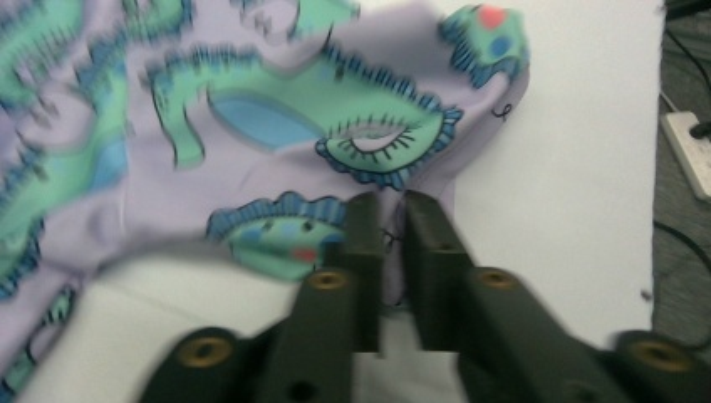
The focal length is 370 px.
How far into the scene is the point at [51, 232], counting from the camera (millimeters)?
94mm
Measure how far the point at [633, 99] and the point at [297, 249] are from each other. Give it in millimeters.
140mm
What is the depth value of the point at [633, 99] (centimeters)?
14.0cm
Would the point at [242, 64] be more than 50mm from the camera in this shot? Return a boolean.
true
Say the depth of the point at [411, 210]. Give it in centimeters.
9.0cm
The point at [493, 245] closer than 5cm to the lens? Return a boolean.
false
